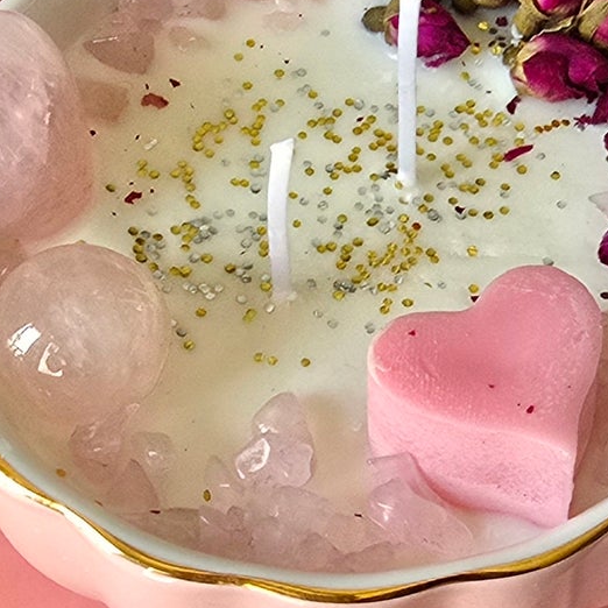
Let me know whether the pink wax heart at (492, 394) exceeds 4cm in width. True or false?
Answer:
False
